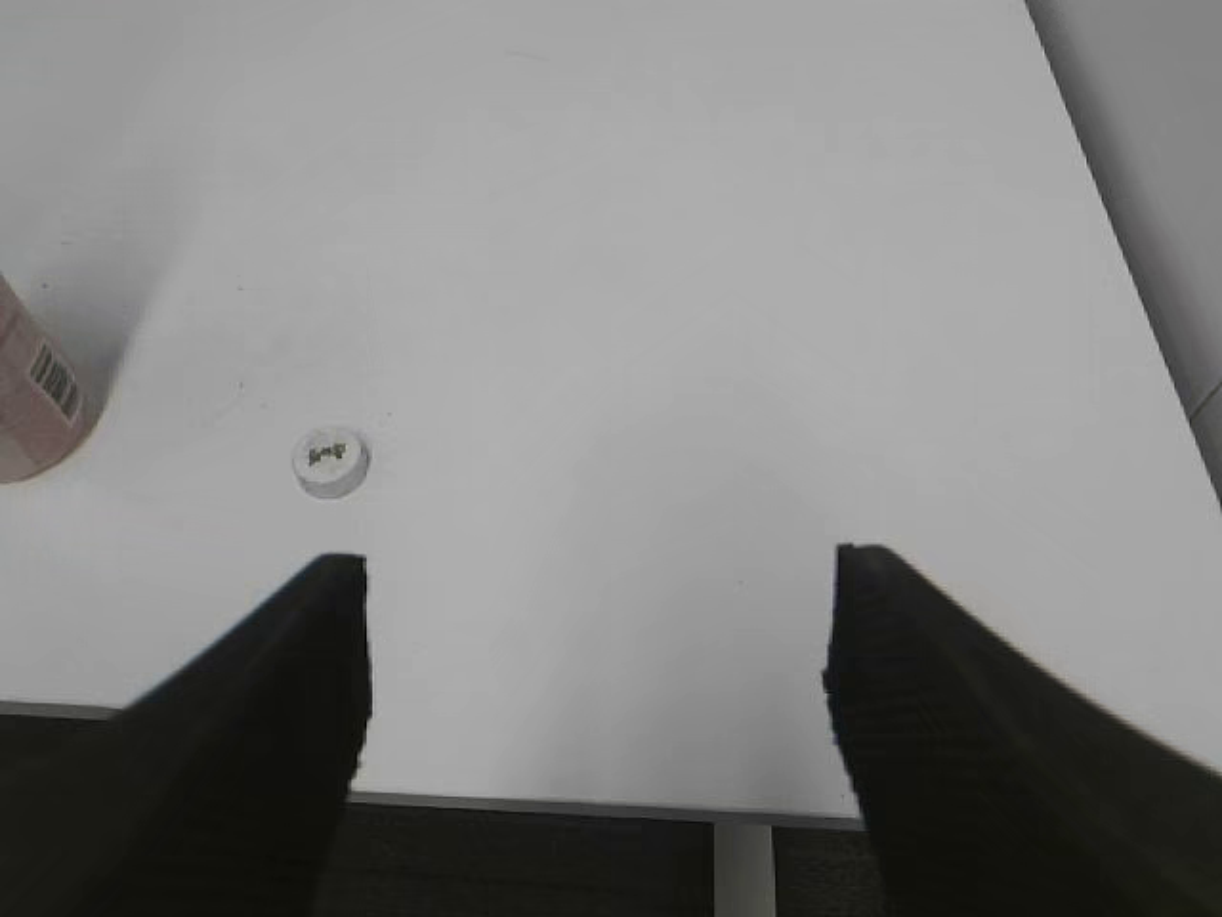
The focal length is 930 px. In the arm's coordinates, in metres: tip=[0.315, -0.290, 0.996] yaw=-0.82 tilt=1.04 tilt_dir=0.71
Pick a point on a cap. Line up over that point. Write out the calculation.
Cap: at (331, 459)
Where the gripper would land: (548, 903)
Error right in the picture ≈ -0.095 m
Error up in the picture ≈ 0.167 m
Picture right, in the arm's axes = (cos(yaw), sin(yaw)) = (cos(-0.82), sin(-0.82)) = (0.682, -0.731)
Picture up, in the arm's axes = (-sin(yaw), cos(yaw)) = (0.731, 0.682)
Move = error right × picture right + error up × picture up = -0.095 × (0.682, -0.731) + 0.167 × (0.731, 0.682) = (0.057, 0.183) m
Target = tip + move = (0.315, -0.290) + (0.057, 0.183) = (0.372, -0.107) m
Distance to move = √(0.057² + 0.183²) = 0.192 m
Already lined up (within 0.02 m)? 0.192 ≥ 0.02, so no
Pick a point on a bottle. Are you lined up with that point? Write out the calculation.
Bottle: at (35, 392)
Where the gripper would land: (548, 903)
Error right in the picture ≈ -0.207 m
Error up in the picture ≈ 0.180 m
Picture right, in the arm's axes = (cos(yaw), sin(yaw)) = (cos(-0.82), sin(-0.82)) = (0.682, -0.731)
Picture up, in the arm's axes = (-sin(yaw), cos(yaw)) = (0.731, 0.682)
Move = error right × picture right + error up × picture up = -0.207 × (0.682, -0.731) + 0.180 × (0.731, 0.682) = (-0.010, 0.274) m
Target = tip + move = (0.315, -0.290) + (-0.010, 0.274) = (0.305, -0.016) m
Distance to move = √((-0.010)² + 0.274²) = 0.274 m
Lined up (within 0.02 m)? 0.274 ≥ 0.02, so no
